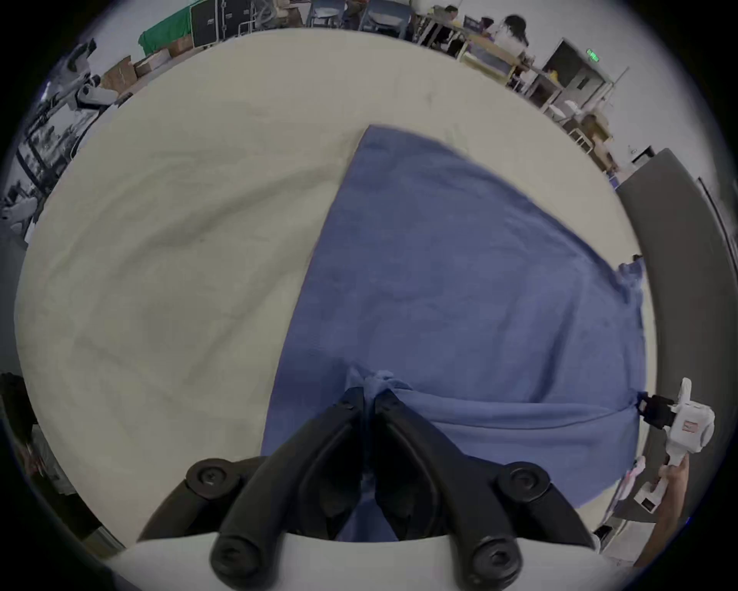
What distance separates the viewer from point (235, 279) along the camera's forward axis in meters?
0.11

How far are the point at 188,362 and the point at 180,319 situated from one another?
27 mm

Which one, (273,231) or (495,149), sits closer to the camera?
(273,231)

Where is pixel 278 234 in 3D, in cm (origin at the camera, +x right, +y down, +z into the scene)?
(-5.7, -3.9, 12.8)

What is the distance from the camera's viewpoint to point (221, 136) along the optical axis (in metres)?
0.14

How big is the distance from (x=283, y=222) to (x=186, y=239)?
0.07 m

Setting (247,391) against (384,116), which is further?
(384,116)

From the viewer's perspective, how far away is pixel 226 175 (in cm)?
13.3

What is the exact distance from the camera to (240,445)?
0.09m

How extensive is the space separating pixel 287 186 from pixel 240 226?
0.148 feet

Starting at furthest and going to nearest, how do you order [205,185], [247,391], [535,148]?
[535,148], [205,185], [247,391]

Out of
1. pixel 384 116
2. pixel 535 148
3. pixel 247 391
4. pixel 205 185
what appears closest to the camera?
pixel 247 391

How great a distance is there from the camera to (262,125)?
0.16m

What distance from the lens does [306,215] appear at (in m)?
0.14

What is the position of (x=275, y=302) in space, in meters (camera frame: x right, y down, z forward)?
(-0.055, 0.003, 0.121)

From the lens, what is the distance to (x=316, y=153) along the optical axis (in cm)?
15.3

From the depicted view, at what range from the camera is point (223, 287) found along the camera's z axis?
0.11 meters

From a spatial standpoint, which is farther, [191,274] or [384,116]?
[384,116]

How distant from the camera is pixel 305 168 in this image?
146 millimetres

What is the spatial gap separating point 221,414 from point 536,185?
399mm

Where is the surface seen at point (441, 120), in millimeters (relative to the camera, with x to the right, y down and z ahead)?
(93, -226, 210)

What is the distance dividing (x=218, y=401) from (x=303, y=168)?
169mm

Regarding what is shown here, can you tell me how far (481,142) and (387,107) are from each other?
12.7 centimetres
